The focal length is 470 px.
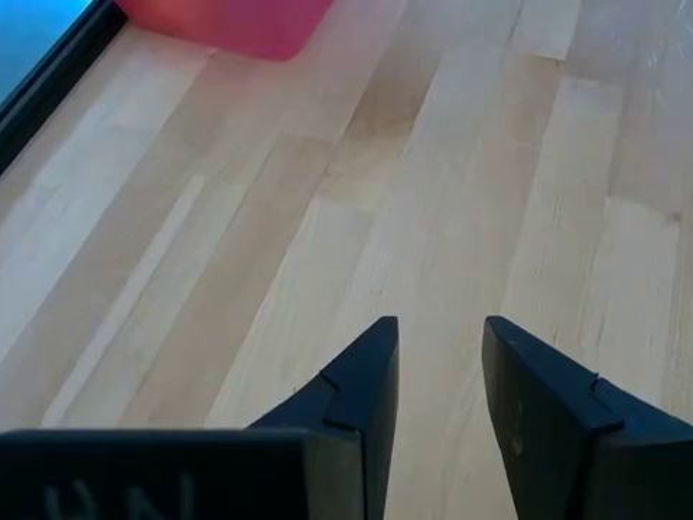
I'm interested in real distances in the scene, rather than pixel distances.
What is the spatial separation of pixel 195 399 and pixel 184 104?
0.777 feet

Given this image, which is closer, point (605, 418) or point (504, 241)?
point (605, 418)

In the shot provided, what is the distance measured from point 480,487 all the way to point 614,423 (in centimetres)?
20.2

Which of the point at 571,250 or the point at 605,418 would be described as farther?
the point at 571,250

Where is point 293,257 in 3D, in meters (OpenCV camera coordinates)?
(-0.033, -0.001, 0.310)

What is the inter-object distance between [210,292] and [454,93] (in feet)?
0.748

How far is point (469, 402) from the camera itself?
251 millimetres

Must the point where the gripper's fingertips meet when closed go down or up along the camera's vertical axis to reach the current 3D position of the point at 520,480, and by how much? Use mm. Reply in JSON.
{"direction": "down", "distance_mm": 19}

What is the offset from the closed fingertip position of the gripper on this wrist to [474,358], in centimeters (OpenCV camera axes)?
(5.2, 3.6, 15.3)

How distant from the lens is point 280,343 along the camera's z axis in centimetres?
28.5

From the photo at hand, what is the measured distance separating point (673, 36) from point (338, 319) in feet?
1.124

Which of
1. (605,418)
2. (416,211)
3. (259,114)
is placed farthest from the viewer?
(259,114)

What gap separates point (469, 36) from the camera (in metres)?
0.375

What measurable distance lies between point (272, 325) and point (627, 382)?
0.207 m

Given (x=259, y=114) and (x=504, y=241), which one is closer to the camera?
(x=504, y=241)

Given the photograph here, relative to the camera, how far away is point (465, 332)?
0.268m

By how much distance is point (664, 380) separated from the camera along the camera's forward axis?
0.776 ft

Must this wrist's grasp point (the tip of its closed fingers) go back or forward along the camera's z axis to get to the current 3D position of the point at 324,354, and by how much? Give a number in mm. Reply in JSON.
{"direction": "forward", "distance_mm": 170}

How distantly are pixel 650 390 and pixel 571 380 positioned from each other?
0.217 meters

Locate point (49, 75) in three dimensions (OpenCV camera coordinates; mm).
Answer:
(-237, -148, 401)

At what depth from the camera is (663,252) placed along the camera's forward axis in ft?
0.880

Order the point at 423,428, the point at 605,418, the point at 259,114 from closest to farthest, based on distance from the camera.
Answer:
the point at 605,418 < the point at 423,428 < the point at 259,114

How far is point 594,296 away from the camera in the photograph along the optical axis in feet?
0.865

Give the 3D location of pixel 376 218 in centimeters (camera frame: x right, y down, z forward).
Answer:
(2.0, -2.7, 31.3)

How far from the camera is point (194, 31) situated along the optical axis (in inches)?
15.94

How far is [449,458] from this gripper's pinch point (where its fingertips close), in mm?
160

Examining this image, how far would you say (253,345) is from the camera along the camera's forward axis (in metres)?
0.287
